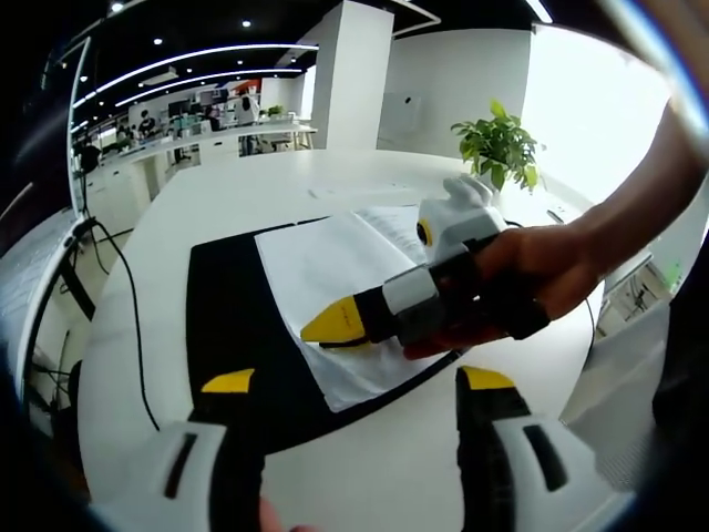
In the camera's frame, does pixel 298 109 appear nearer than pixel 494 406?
No

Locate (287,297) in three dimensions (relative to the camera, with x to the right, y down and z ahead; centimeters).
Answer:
(-7.9, 3.6, 25.4)

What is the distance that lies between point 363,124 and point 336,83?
68.5 cm

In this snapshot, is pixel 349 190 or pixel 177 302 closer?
pixel 177 302

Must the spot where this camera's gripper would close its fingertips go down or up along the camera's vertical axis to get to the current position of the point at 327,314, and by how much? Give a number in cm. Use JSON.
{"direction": "up", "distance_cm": 2.3}

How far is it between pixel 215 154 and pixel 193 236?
6.663 ft

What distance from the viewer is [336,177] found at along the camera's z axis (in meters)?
0.637

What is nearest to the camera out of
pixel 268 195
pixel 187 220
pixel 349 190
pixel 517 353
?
pixel 517 353

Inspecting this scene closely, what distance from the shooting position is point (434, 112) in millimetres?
2494

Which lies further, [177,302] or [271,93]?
[271,93]

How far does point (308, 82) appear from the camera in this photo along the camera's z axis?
487.3 centimetres

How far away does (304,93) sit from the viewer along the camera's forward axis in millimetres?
5103

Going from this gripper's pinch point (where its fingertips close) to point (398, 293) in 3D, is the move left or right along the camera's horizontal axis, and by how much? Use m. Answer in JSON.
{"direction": "right", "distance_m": 0.023}

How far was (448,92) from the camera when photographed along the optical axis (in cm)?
221.9

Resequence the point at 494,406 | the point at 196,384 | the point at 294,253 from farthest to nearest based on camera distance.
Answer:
the point at 294,253 → the point at 196,384 → the point at 494,406

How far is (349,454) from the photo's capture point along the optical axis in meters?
0.132

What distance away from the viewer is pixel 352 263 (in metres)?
0.312

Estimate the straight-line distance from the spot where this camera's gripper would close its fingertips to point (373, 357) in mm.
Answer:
93

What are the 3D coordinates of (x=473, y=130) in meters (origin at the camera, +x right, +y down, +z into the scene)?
(0.475, -0.555, 0.755)

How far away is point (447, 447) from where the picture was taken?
0.449 feet

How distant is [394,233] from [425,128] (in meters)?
3.083

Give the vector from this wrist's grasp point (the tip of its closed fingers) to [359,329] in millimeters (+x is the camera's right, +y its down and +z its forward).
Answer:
(-2, -13, 46)

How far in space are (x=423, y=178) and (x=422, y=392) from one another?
72.3cm

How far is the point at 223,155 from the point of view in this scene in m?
1.791

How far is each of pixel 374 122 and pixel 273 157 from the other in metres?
2.427

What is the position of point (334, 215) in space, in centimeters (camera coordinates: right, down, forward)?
(-4.4, -9.3, 42.7)

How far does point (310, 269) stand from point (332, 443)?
0.208 metres
